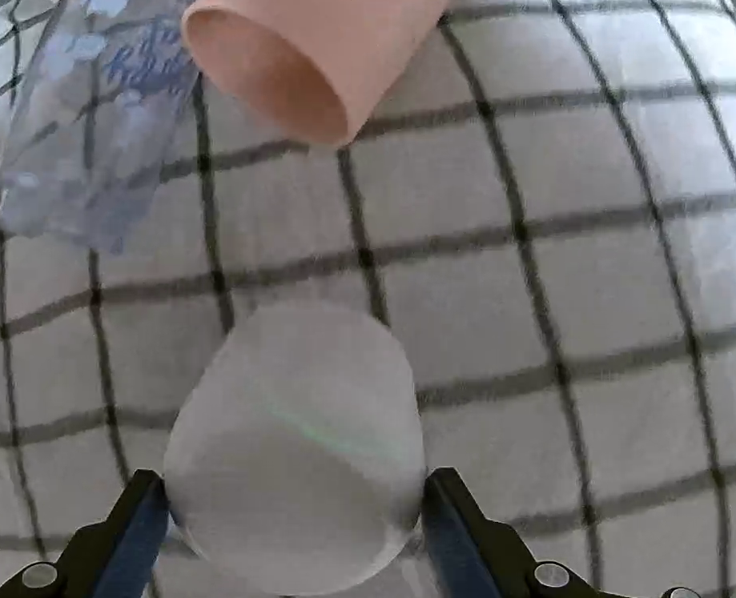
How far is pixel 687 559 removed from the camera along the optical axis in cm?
14.7

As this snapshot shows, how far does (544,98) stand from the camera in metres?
0.186

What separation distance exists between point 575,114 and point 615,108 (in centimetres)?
2.1

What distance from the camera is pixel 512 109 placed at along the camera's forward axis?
0.186 metres

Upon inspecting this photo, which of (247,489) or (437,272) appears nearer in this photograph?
(247,489)

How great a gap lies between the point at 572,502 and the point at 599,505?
0.012m

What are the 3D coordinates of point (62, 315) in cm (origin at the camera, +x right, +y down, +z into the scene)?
(-13.5, 0.5, 19.0)

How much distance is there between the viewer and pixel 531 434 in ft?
0.537

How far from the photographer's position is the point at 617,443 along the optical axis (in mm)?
160

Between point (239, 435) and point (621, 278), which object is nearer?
point (239, 435)

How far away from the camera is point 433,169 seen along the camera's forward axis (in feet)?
0.606

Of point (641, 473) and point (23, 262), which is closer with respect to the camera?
point (641, 473)

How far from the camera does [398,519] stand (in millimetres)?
100

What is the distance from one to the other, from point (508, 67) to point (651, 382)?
13.8cm

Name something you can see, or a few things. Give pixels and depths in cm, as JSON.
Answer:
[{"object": "plain white cup", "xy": [296, 464], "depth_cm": 9.8}]

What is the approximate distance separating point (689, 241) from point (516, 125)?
0.085 meters

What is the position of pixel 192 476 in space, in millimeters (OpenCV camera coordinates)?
(-38, 39, 99)

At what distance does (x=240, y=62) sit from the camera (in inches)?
6.98
